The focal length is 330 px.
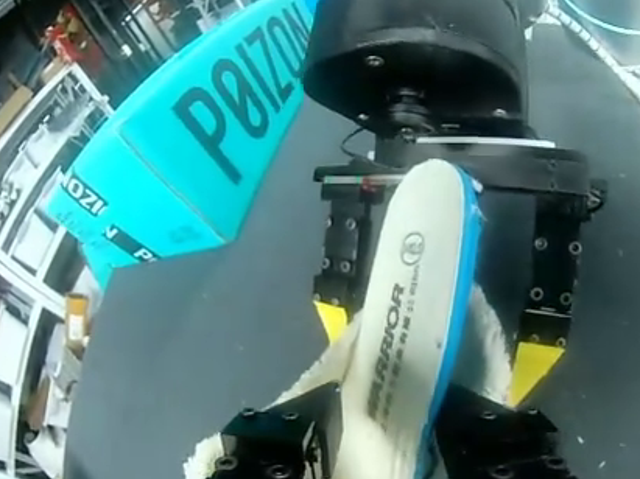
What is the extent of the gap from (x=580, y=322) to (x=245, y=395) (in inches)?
8.38

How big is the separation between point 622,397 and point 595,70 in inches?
13.34

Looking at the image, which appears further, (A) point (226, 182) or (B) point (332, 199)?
(A) point (226, 182)

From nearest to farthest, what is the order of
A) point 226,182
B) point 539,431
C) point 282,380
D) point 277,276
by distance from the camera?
point 539,431 < point 282,380 < point 277,276 < point 226,182

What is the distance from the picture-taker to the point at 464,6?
0.251ft

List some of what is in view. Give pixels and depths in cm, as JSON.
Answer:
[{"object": "insole", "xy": [410, 307], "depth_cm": 9.6}]

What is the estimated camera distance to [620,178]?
0.516ft

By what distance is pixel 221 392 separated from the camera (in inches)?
8.47

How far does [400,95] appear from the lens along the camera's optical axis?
0.096 meters

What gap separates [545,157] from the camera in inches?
3.87

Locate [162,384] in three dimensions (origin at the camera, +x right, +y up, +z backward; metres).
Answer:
(-0.147, -0.123, -0.250)

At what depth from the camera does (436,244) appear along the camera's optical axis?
9.4 centimetres

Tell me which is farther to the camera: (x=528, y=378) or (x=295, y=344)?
(x=295, y=344)

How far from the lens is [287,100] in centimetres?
39.0

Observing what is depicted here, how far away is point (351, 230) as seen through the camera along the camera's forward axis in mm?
158

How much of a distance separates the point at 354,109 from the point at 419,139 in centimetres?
3.5

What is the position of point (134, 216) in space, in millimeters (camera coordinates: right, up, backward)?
(-188, 26, -293)

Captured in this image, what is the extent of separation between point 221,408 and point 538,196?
0.758ft
